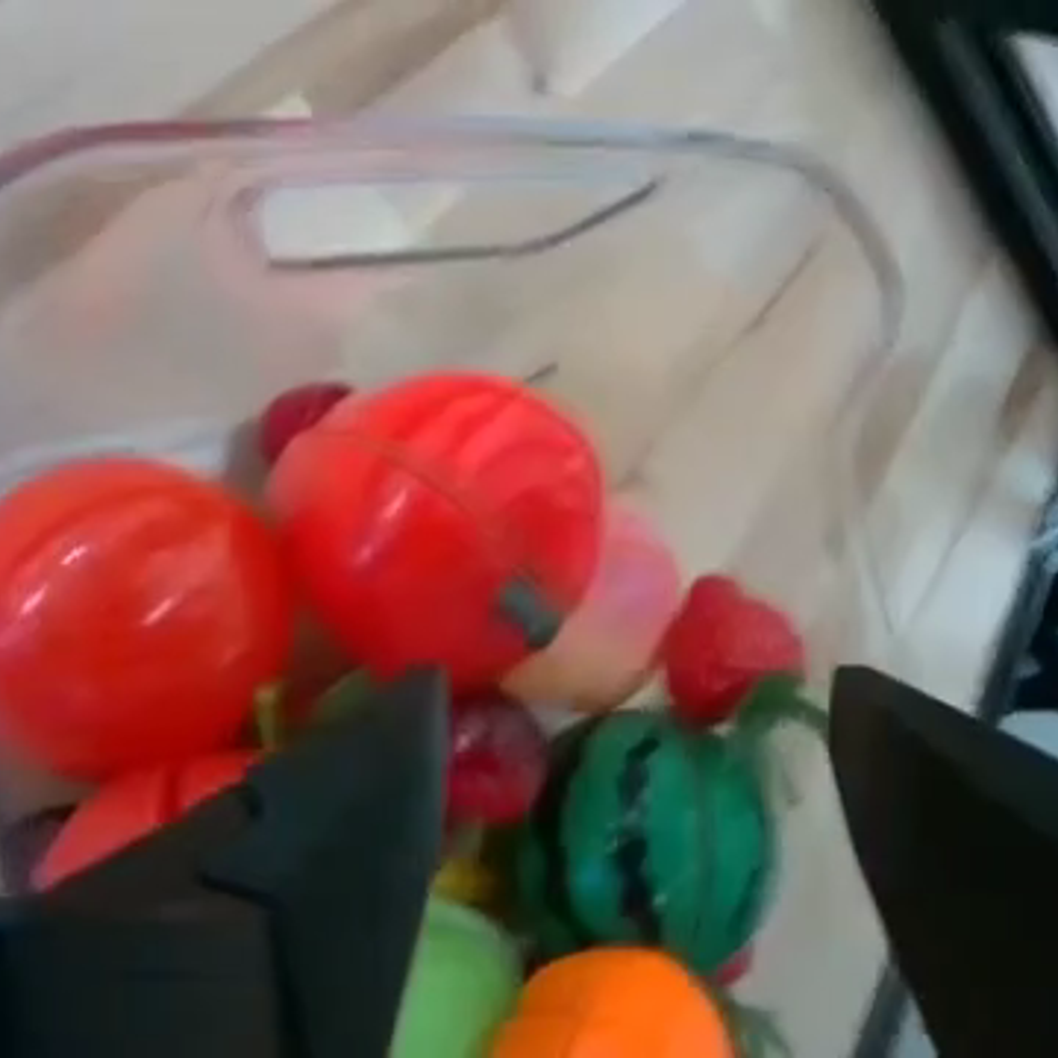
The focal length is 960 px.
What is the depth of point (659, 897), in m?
0.187
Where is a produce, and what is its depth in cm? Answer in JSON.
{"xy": [119, 603], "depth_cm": 14.6}
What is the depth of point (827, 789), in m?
0.317
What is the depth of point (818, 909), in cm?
30.6
